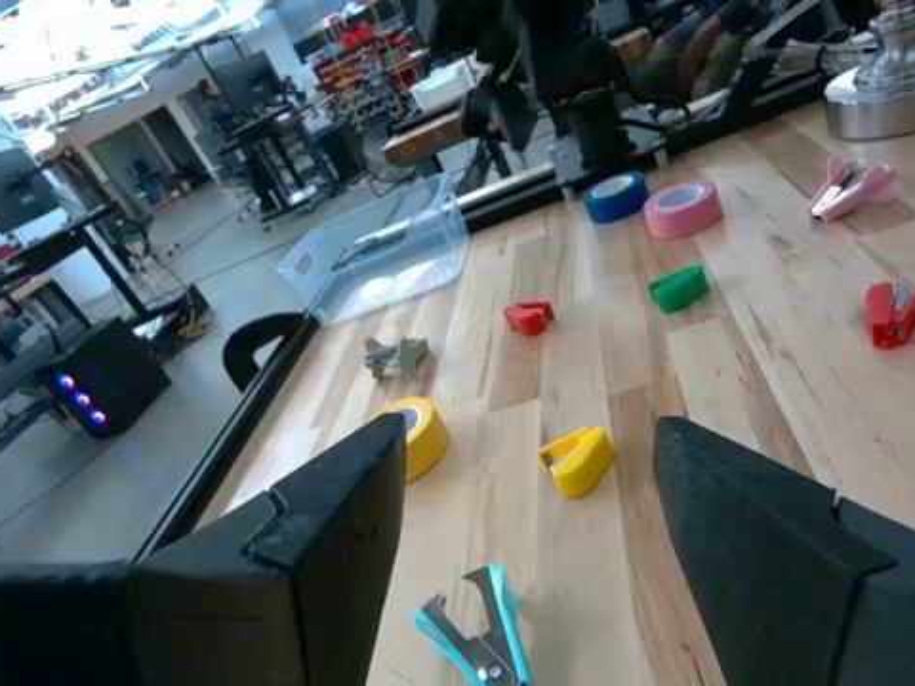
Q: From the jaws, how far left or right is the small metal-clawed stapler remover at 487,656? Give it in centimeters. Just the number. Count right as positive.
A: -0.8
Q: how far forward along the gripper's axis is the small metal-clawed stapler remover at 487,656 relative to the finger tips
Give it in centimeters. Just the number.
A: 9.8
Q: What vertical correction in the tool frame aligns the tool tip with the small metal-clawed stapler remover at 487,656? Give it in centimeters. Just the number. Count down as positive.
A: 15.0
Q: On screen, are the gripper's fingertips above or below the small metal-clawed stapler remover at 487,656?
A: above
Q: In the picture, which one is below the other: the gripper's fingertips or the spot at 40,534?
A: the spot at 40,534
